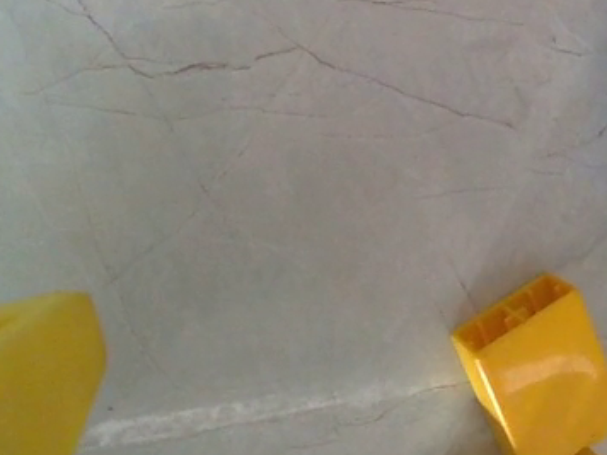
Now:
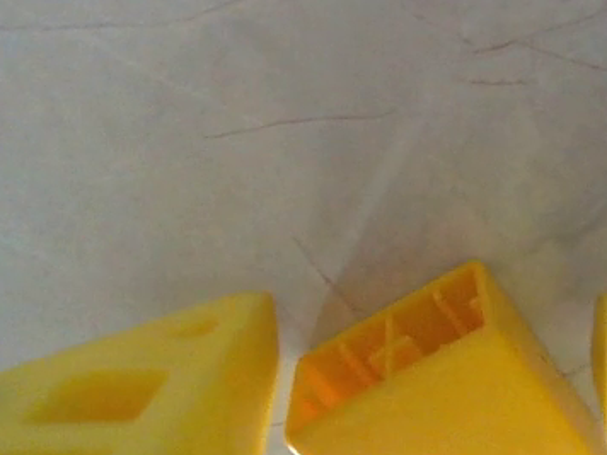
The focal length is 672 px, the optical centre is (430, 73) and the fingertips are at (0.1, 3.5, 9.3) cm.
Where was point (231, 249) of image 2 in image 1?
[416, 266]
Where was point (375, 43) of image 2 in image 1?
[499, 151]
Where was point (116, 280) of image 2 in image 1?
[351, 287]
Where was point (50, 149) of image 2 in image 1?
[334, 205]
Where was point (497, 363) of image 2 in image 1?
[571, 309]
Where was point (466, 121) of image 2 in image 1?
[535, 193]
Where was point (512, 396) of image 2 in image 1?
[579, 328]
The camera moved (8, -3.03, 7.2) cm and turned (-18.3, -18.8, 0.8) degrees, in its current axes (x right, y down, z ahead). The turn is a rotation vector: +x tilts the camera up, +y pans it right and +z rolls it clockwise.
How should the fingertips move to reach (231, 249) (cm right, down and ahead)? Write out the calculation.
Same point in image 1: (416, 266)
Lens distortion: small
With the camera's turn undone = (416, 266) rotated by (18.3, 18.8, -0.8) degrees = (642, 47)
Parallax in x = 642 - 231 = 411 px
Pixels from centre = 642 - 430 = 212 px
Depth = (focal length * move right - pixels from centre * move ahead) / parallax = (672 * 8 - 212 * 7.2) / 411 = (5376 - 1526.4) / 411 = 3849.6 / 411 = 9.4 cm
Right of the camera = (x - centre x) * depth / focal length = (231 - 430) * 9.4 / 672 = -2.8 cm
Down from the camera = (y - centre y) * depth / focal length = (249 - 73) * 9.4 / 672 = 2.5 cm
Offset = (right, down, depth) - fingertips = (-2.8, 2.5, 9.4) - (0.1, 3.5, 9.3) = (-2.9, -1.0, 0.1) cm
Would closing now pinch that exact spot? maybe
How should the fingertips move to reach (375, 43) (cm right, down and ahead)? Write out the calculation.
Same point in image 1: (499, 151)
Lens distortion: small
With the camera's turn undone = (499, 151) rotated by (18.3, 18.8, -0.8) degrees = (743, -74)
Parallax in x = 743 - 375 = 368 px
Pixels from centre = 743 - 430 = 313 px
Depth = (focal length * move right - pixels from centre * move ahead) / parallax = (672 * 8 - 313 * 7.2) / 368 = (5376 - 2253.6) / 368 = 3122.4 / 368 = 8.5 cm
Right of the camera = (x - centre x) * depth / focal length = (375 - 430) * 8.5 / 672 = -0.7 cm
Down from the camera = (y - centre y) * depth / focal length = (43 - 73) * 8.5 / 672 = -0.4 cm
Offset = (right, down, depth) - fingertips = (-0.7, -0.4, 8.5) - (0.1, 3.5, 9.3) = (-0.8, -3.9, -0.8) cm
Would closing now pinch that exact spot? no
